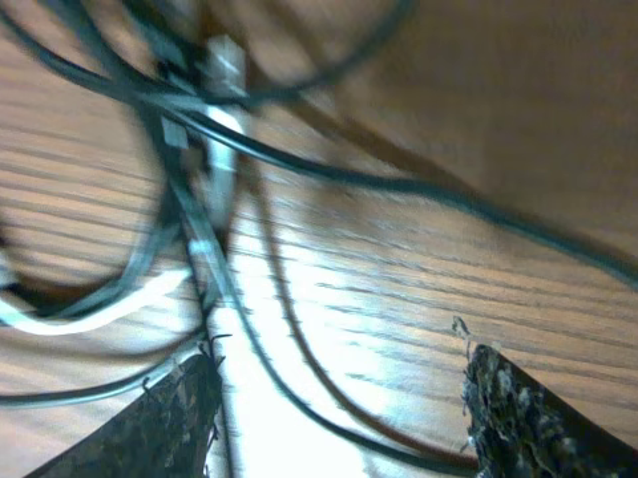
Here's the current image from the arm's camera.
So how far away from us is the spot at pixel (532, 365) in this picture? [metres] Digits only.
0.139
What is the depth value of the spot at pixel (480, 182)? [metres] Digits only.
0.126
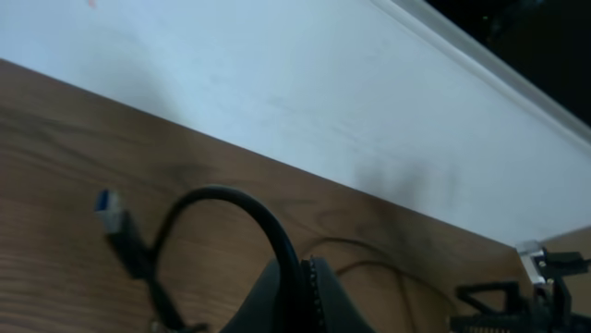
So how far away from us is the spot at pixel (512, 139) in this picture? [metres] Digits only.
0.569
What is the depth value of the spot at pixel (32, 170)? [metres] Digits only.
0.401
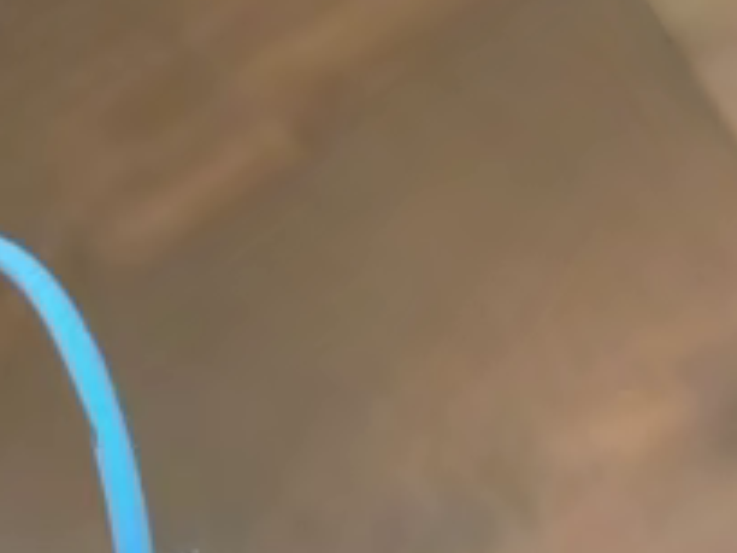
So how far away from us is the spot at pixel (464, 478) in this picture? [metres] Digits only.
0.484
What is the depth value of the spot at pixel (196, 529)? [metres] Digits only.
0.437
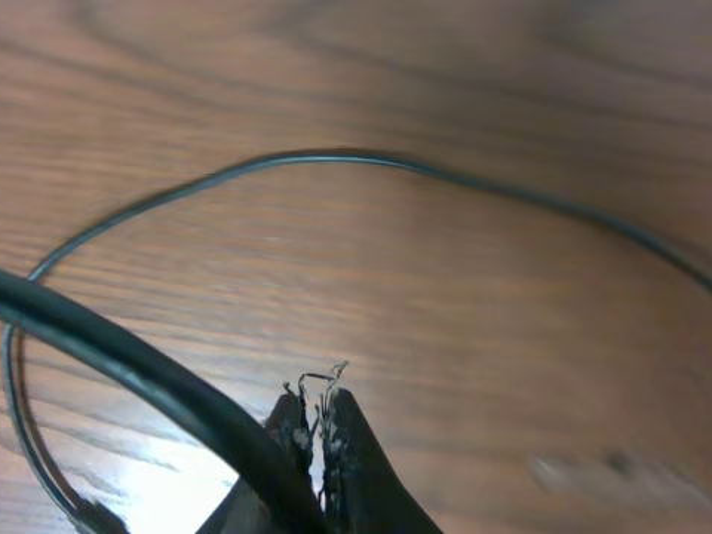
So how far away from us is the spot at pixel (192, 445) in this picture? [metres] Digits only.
0.230
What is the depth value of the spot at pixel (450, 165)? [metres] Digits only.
0.238
